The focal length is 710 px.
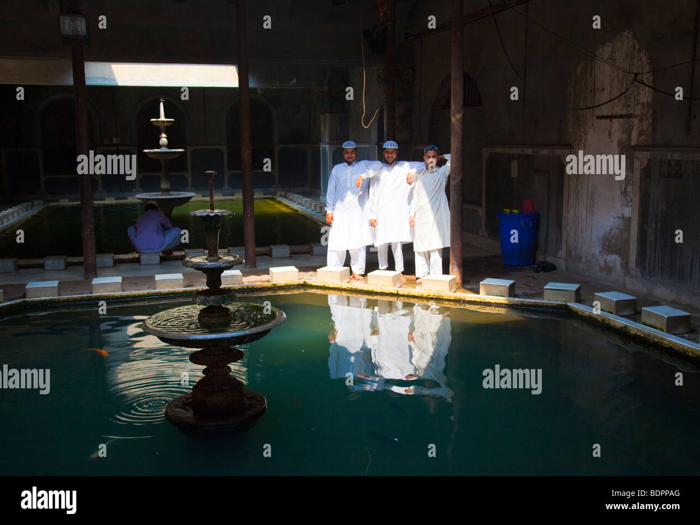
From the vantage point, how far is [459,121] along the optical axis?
838 cm

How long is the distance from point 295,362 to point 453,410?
5.47 ft

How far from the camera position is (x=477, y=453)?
448 cm

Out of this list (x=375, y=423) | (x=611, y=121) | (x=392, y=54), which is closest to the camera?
(x=375, y=423)

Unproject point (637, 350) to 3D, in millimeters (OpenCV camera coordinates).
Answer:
(2588, 789, 6436)

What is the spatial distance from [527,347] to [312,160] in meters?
16.6

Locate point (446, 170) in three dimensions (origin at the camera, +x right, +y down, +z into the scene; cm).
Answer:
(120, -114, 887)

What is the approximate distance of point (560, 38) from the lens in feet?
30.2

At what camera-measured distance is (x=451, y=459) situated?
439 cm

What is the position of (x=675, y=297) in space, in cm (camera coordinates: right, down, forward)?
(341, 37, 748)

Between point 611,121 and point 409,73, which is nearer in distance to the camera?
point 611,121

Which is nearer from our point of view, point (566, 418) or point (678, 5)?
point (566, 418)

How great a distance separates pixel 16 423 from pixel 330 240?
513 centimetres

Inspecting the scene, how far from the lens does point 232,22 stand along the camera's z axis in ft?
35.9

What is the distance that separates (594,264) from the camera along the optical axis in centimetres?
887

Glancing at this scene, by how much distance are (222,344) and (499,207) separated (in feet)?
23.3

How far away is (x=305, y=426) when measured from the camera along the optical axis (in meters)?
4.92

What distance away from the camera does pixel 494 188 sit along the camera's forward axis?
11124 mm

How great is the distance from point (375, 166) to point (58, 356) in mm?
4566

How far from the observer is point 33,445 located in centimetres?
464

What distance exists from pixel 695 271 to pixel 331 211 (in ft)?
14.2

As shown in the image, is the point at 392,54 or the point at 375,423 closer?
the point at 375,423

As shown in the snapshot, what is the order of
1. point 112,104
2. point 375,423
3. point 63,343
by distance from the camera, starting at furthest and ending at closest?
1. point 112,104
2. point 63,343
3. point 375,423
